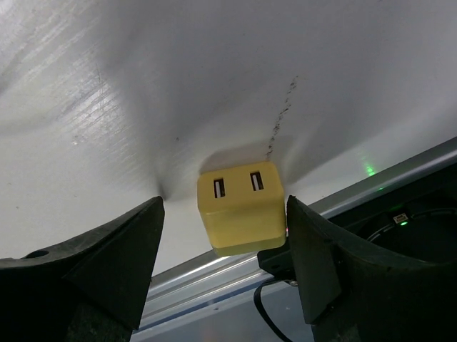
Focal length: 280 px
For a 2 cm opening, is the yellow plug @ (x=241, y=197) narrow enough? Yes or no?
no
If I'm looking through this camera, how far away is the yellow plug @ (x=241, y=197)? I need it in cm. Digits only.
12.6
